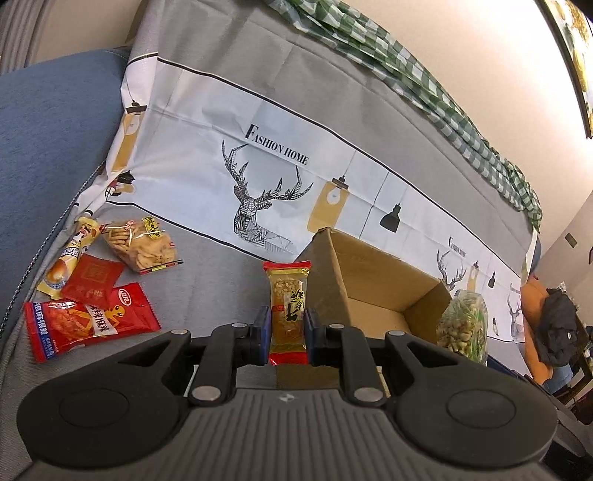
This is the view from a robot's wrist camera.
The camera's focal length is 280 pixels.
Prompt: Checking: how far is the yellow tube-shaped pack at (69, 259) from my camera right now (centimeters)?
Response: It's about 22.3 centimeters away.

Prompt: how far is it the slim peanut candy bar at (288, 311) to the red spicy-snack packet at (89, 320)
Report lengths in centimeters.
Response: Straight line: 20.8 centimeters.

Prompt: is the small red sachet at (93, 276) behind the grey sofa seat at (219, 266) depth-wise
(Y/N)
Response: N

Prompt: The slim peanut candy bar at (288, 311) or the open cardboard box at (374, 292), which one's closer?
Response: The slim peanut candy bar is closer to the camera.

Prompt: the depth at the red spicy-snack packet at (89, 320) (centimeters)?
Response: Its depth is about 21.0 centimeters.

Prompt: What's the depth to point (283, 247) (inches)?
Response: It's roughly 19.3 inches from the lens.

